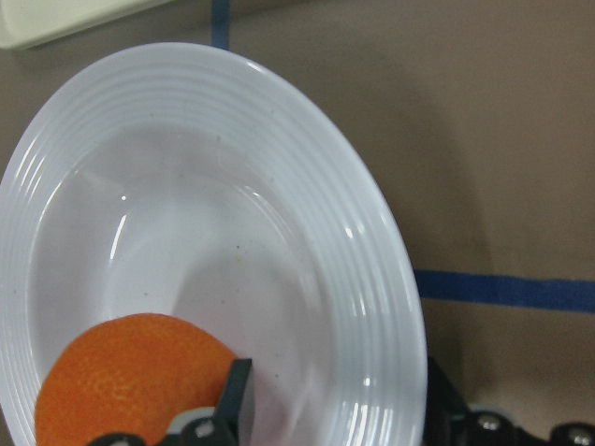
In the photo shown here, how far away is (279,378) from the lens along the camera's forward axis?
0.571 feet

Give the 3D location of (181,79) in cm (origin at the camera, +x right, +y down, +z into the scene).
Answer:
(-4.3, -5.3, 16.1)

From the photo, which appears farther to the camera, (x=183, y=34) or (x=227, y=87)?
(x=183, y=34)

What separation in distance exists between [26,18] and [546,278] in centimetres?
29.5

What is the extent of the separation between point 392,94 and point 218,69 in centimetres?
6.2

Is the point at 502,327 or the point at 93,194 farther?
the point at 93,194

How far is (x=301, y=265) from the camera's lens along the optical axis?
0.157 metres

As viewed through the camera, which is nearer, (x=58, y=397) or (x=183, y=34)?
(x=58, y=397)

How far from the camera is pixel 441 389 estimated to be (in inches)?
5.08

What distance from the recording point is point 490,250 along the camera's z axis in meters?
0.143

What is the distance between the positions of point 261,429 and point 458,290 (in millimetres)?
100

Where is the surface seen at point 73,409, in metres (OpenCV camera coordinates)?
(-0.071, 0.059, 0.137)

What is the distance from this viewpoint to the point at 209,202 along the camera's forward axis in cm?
18.2

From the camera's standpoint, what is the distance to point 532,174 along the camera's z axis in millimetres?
137

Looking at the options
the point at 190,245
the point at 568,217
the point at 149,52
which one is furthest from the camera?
the point at 190,245

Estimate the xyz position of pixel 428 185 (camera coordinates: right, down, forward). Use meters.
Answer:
(0.046, -0.013, 0.151)

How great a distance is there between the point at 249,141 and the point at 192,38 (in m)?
0.080

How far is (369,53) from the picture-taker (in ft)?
0.524

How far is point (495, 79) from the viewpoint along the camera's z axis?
141 millimetres

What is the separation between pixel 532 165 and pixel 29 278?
22.5 centimetres

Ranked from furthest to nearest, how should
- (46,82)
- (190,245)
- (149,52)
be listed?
(46,82) > (190,245) > (149,52)

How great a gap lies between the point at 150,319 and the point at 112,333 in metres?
0.016

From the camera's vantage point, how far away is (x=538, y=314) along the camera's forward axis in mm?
137
